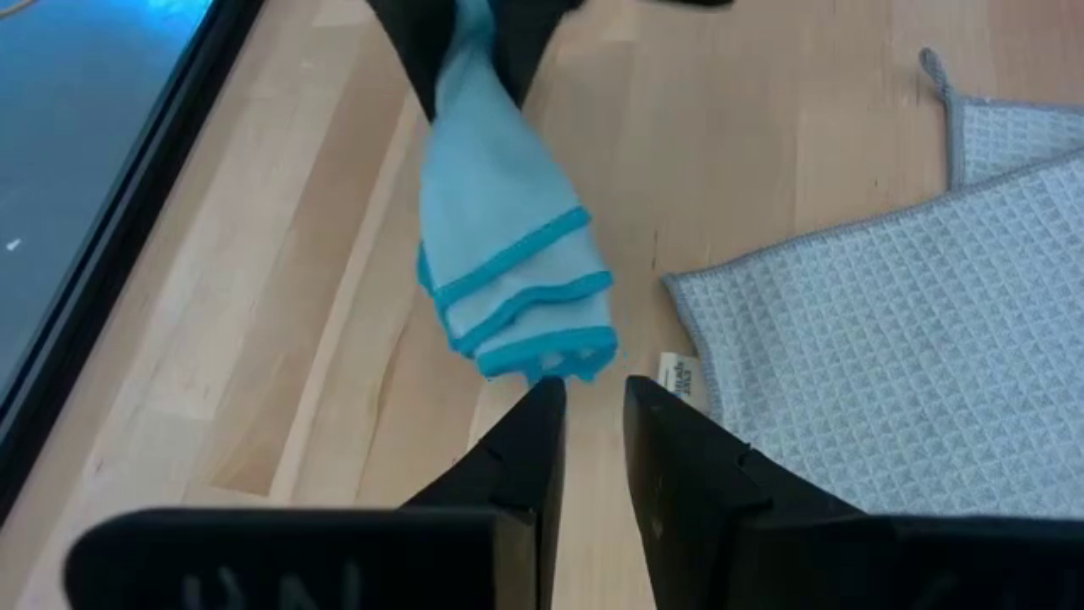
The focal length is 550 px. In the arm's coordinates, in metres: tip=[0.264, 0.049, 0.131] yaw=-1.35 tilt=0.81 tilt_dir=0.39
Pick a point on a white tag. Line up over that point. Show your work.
White tag: pixel (678, 373)
Spot straight below the gripper: (627, 492)
Error right in the picture ≈ 0.026 m
Error up in the picture ≈ 0.051 m
Picture right, in the arm's axes = (cos(yaw), sin(yaw)) = (cos(-1.35), sin(-1.35)) = (0.219, -0.976)
Picture up, in the arm's axes = (-sin(yaw), cos(yaw)) = (0.976, 0.219)
Move = error right · picture right + error up · picture up = 0.026 · (0.219, -0.976) + 0.051 · (0.976, 0.219) = (0.055, -0.014) m
Goal = tip + move = (0.264, 0.049) + (0.055, -0.014) = (0.319, 0.035) m
Length of the move = √(0.055² + (-0.014)²) = 0.057 m
Lined up before moving (within 0.02 m)? 0.057 ≥ 0.02, so no
